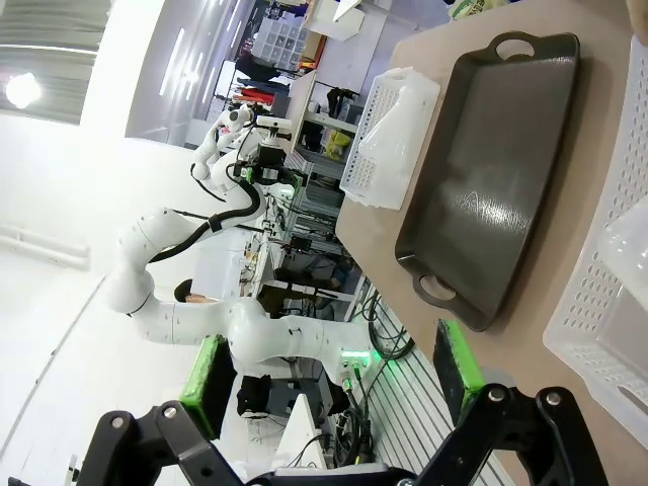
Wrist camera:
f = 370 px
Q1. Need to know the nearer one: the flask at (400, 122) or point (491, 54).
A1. point (491, 54)

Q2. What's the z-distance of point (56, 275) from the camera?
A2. 9.6 feet

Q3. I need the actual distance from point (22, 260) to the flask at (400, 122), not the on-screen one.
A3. 12.7 feet

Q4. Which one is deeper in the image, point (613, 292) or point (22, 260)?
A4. point (22, 260)

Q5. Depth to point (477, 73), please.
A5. 1.7 feet

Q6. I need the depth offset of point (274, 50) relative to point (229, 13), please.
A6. 5.6 feet

